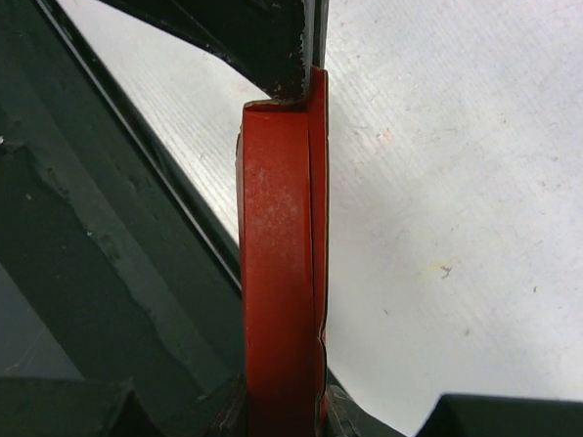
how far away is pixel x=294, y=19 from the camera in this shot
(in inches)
Depth: 3.8 inches.
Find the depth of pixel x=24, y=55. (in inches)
Looks like 9.6 inches.
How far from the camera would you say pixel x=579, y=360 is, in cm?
The camera is 26.9 centimeters from pixel x=579, y=360.
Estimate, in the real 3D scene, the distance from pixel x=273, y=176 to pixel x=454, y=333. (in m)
Looks like 0.215 meters.
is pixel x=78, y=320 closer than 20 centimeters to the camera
Nope
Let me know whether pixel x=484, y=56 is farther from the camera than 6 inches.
Yep
